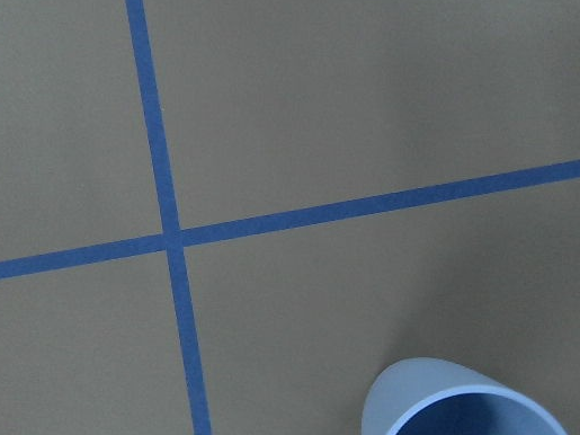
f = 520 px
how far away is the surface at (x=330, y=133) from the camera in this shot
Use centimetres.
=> That's 30.7 cm.
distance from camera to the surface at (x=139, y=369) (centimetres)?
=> Depth: 30.3 cm.
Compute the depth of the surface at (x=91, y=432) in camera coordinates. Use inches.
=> About 11.9 in.
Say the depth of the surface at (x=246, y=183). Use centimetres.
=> It's about 30.7 cm away.
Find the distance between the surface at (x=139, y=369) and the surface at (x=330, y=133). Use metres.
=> They're about 0.176 m apart.
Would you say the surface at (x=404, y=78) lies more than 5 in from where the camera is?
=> Yes.
